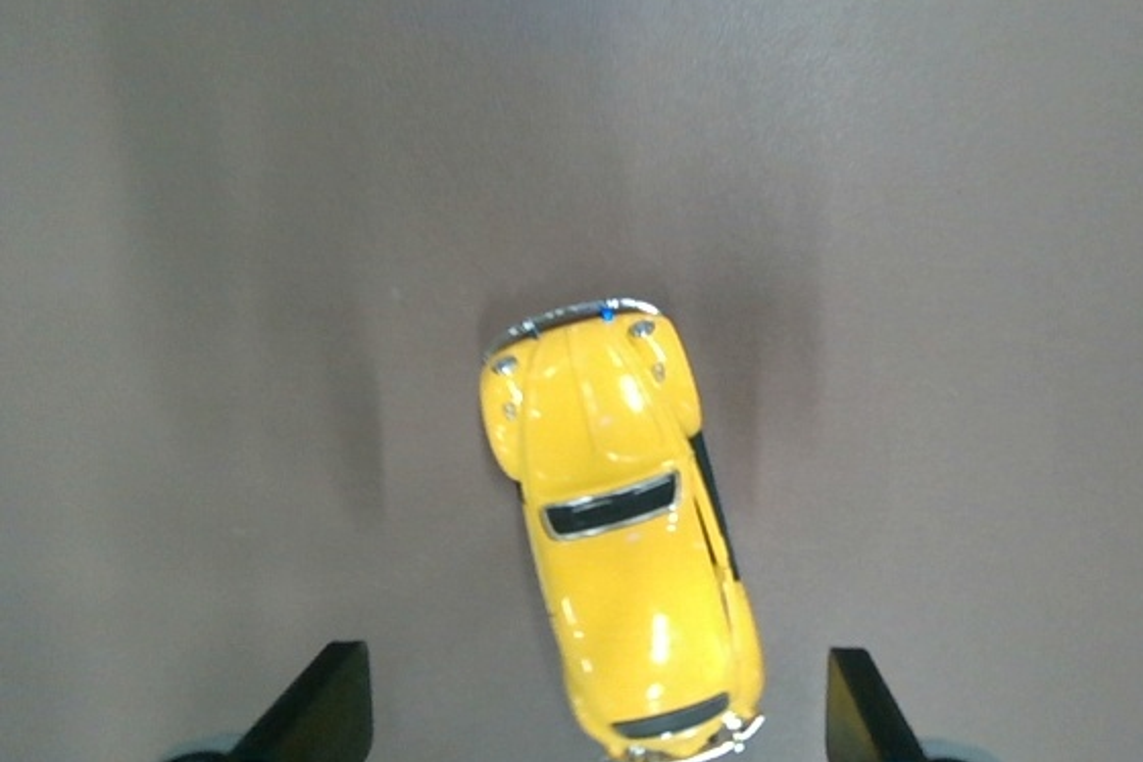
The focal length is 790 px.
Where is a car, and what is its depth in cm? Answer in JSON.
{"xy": [592, 415], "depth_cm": 15.6}
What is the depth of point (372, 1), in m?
0.170
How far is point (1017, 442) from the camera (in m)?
0.189
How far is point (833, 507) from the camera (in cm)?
18.9
